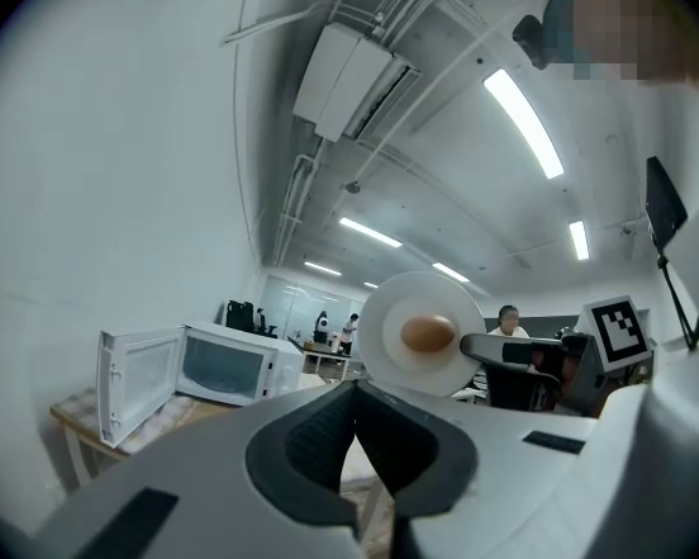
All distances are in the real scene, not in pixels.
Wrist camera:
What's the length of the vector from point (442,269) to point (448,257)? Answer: about 4.0 ft
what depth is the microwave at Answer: about 1.9 ft
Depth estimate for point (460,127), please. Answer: about 5.5 ft
